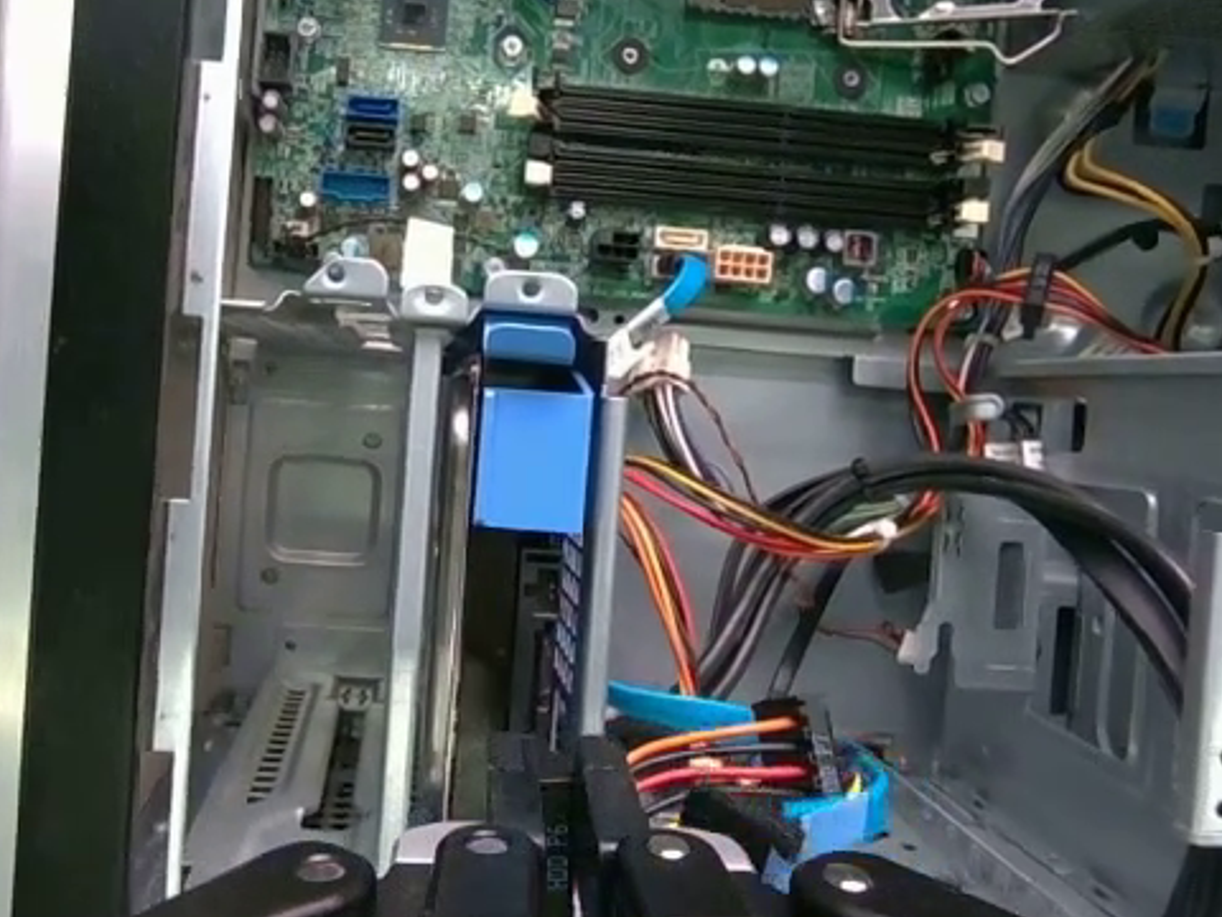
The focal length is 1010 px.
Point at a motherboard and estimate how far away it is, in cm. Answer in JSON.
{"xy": [548, 14], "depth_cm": 33.8}
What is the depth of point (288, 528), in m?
0.350
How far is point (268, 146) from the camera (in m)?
0.333
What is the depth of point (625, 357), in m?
0.287
